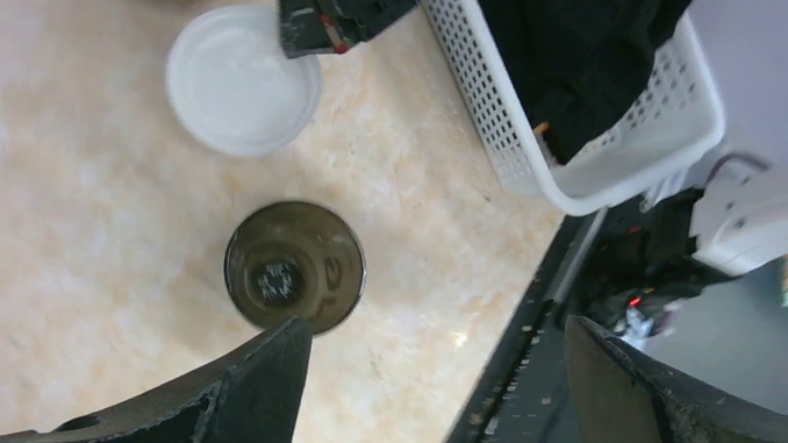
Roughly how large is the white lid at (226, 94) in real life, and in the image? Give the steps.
Physical span ~ 8.2 cm
Edges: (187, 130), (280, 46)
Span in the image = sqrt((280 - 187)**2 + (130 - 46)**2) = 125 px
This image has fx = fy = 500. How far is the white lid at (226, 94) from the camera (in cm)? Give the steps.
Depth = focal length * physical span / span in the image = 500 * 8.2 / 125 = 32.8 cm
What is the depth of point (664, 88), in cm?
54.3
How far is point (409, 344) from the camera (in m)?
0.45
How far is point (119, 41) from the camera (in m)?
0.37
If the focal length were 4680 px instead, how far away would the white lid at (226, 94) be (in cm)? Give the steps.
Depth = focal length * physical span / span in the image = 4680 * 8.2 / 125 = 307.0 cm
